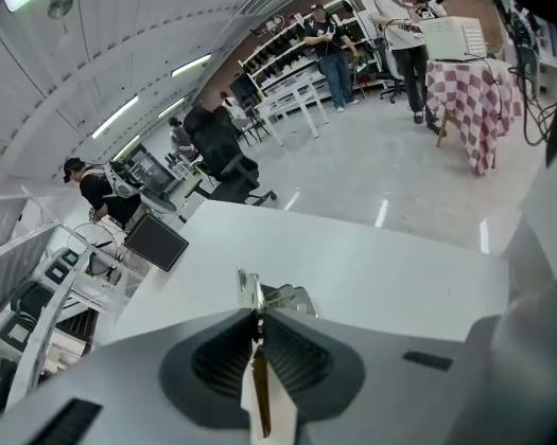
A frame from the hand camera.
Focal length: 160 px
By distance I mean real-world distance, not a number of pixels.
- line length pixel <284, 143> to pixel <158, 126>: 413 centimetres
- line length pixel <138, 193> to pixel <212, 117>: 104 centimetres
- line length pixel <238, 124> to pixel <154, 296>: 367 centimetres
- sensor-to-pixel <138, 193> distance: 122 centimetres
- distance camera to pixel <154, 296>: 28 centimetres
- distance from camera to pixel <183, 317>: 20 centimetres
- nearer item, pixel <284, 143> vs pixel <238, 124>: Pixel <284, 143>
